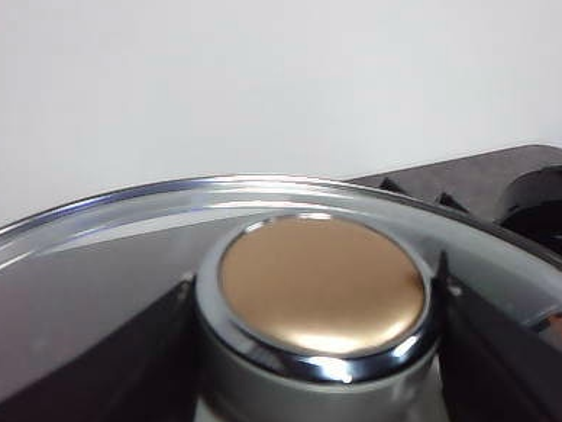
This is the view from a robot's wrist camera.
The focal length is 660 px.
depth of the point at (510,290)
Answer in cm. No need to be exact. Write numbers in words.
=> Eighteen centimetres.
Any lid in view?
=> Yes.
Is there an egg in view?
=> No.
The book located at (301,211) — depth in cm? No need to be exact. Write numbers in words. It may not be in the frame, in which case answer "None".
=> None
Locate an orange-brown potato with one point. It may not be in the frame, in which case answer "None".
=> None
